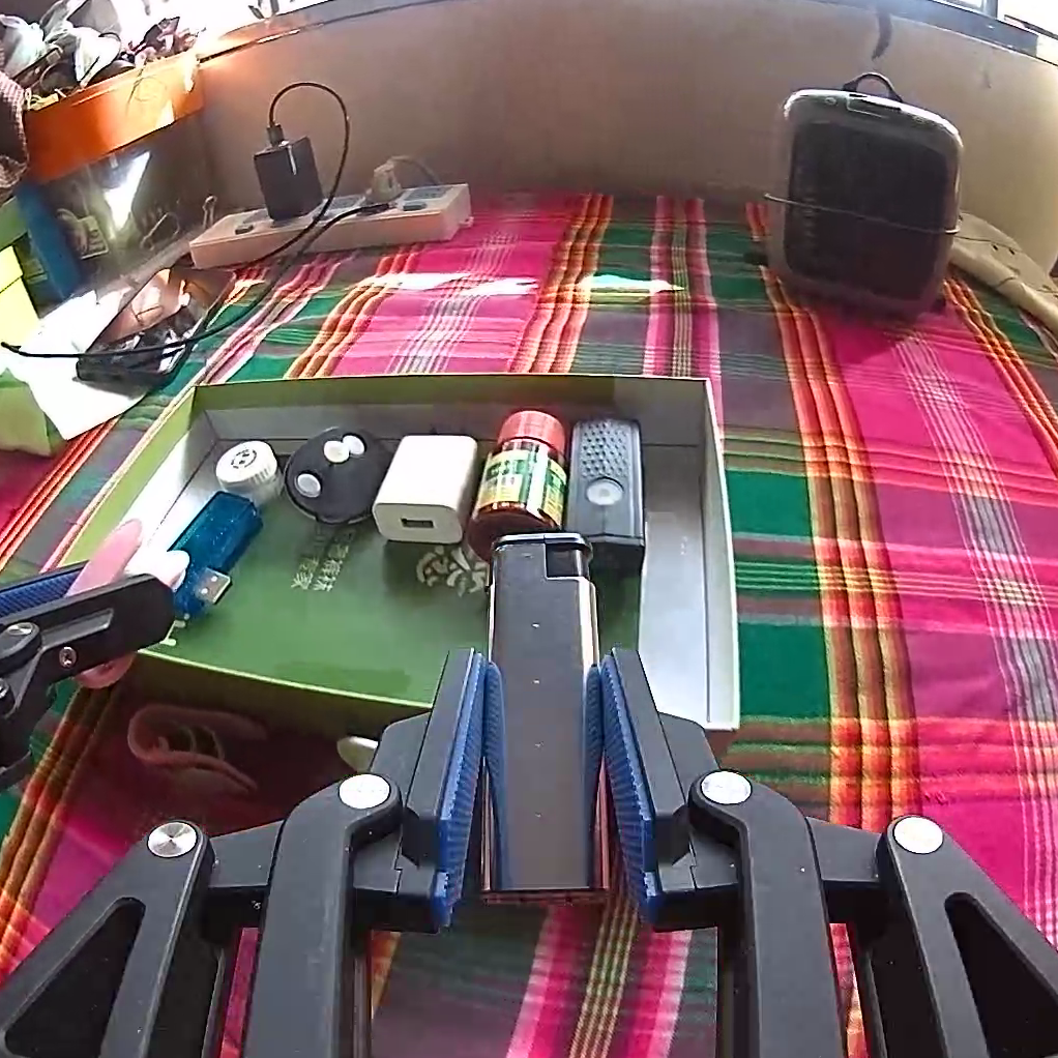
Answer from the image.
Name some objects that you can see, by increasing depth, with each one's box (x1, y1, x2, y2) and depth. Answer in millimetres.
brown bottle: [467, 410, 567, 560], 207 mm
green box: [63, 375, 738, 735], 210 mm
gray remote control: [564, 418, 645, 575], 211 mm
white power adapter: [372, 435, 478, 543], 225 mm
black round object: [284, 428, 391, 526], 241 mm
white bottle cap: [215, 441, 282, 507], 248 mm
black portable speaker: [765, 72, 962, 316], 297 mm
orange flower pot: [24, 51, 203, 183], 411 mm
white power strip: [189, 183, 471, 268], 440 mm
black charger: [254, 121, 324, 223], 448 mm
white power adapter: [366, 159, 404, 205], 468 mm

